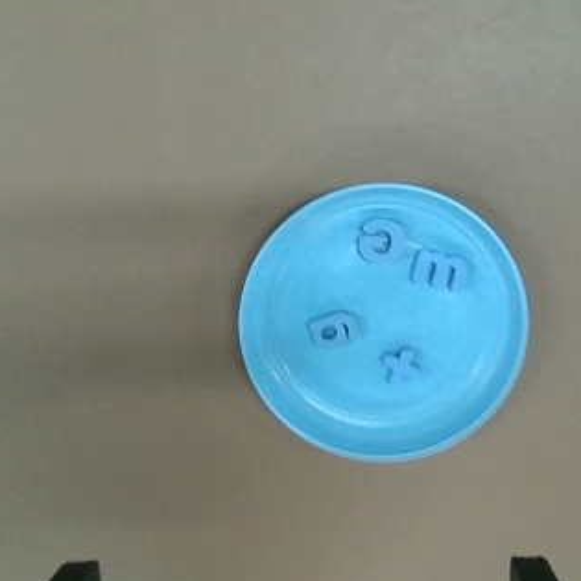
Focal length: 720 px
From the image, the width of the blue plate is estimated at 0.197 metres.
